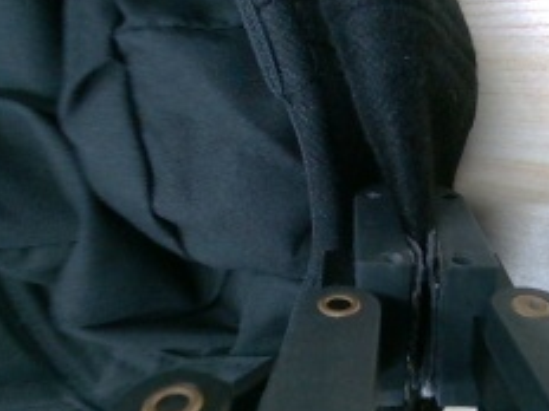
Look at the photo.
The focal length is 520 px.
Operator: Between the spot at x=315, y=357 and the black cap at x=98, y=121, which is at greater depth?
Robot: The black cap at x=98, y=121.
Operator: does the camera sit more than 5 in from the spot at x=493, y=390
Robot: Nope.
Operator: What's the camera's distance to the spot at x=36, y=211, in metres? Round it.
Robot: 0.17 m.
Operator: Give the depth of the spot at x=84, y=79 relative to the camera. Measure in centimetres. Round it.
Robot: 14 cm.
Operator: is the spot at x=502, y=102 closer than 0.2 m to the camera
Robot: Yep.
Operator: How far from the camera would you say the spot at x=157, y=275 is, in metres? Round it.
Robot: 0.17 m.
